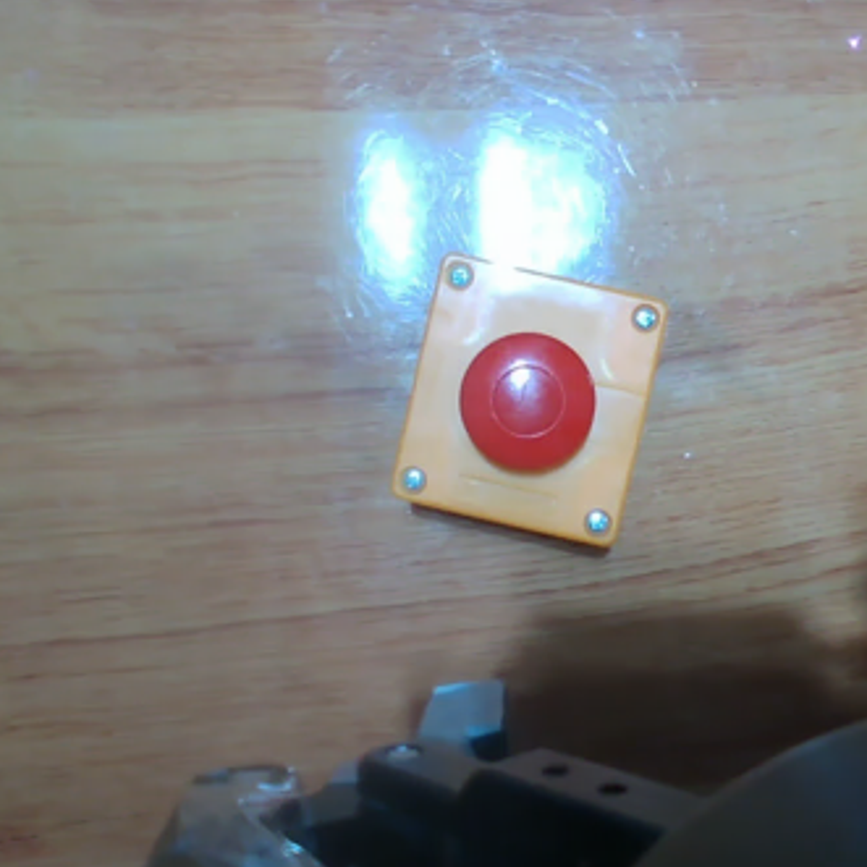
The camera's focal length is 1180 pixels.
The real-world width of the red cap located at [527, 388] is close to 0.038 m.
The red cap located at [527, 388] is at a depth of 0.338 m.
